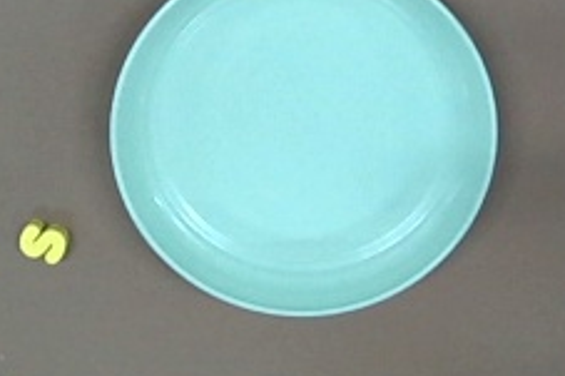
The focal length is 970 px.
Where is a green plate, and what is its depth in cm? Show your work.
Location: (307, 130)
Endpoints: (110, 133), (499, 133)
Size in pixels = 499 − 110 = 389 px
Real size ≈ 19.9 cm
Depth = focal length × real size ÷ size in pixels = 970 × 19.9 ÷ 389 = 49.6 cm
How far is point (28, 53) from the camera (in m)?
0.503
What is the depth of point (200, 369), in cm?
54.9
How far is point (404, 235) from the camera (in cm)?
52.5
